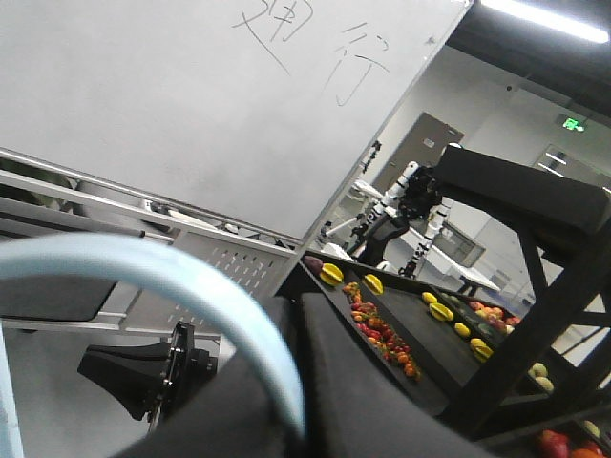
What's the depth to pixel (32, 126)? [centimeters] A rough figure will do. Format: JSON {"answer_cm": 90}
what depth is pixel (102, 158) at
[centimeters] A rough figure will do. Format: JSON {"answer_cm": 101}
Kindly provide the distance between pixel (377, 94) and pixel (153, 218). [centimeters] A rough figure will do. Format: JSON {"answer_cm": 71}
